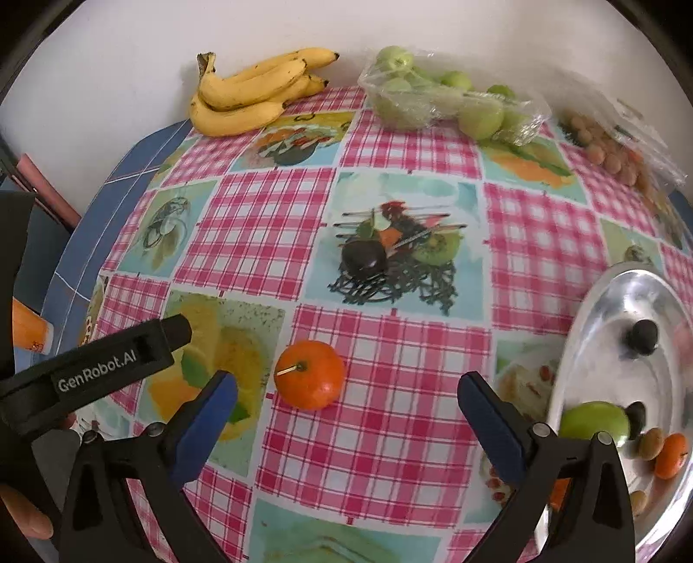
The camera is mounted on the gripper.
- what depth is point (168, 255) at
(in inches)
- Maybe 8.2 in.
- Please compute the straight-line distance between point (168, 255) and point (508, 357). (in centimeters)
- It's about 28.2 cm.
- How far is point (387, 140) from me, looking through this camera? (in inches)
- 8.5 in.
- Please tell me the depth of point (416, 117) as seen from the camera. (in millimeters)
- The depth is 190 mm.
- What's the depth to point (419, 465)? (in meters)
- I'd estimate 0.119 m.
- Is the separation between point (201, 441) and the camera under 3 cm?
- No.
